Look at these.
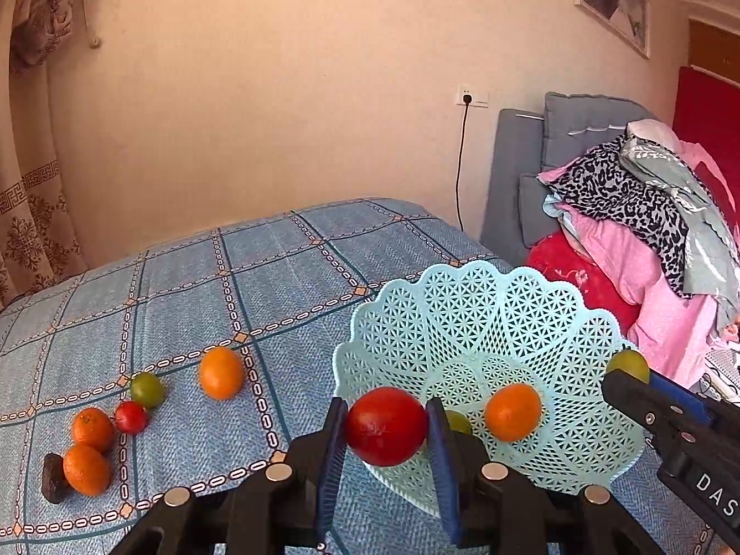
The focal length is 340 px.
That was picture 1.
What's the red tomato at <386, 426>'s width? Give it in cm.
The width of the red tomato at <386, 426> is 2.8cm.
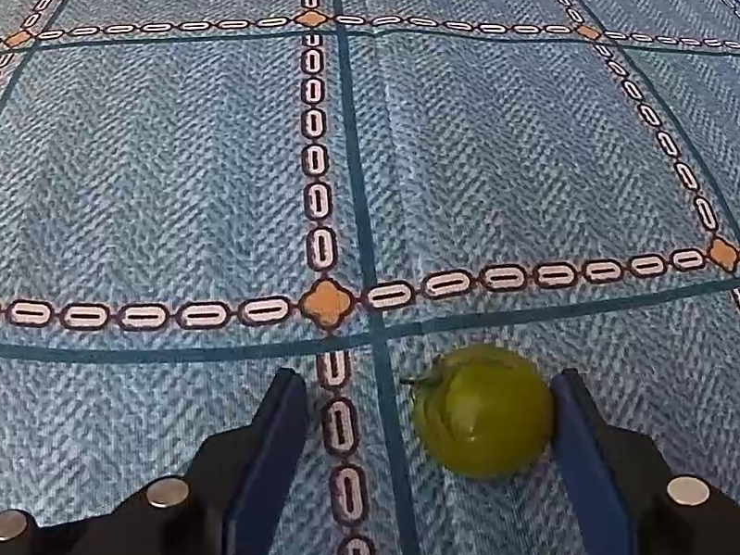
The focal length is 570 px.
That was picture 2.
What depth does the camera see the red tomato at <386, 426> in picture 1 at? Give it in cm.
In camera coordinates, the red tomato at <386, 426> in picture 1 has a depth of 10.7cm.
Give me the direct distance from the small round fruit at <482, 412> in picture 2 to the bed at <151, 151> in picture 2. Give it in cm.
Taking depth into account, the small round fruit at <482, 412> in picture 2 and the bed at <151, 151> in picture 2 are 12.5cm apart.
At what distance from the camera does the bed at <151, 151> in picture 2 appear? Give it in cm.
The z-distance from the camera to the bed at <151, 151> in picture 2 is 16.1cm.
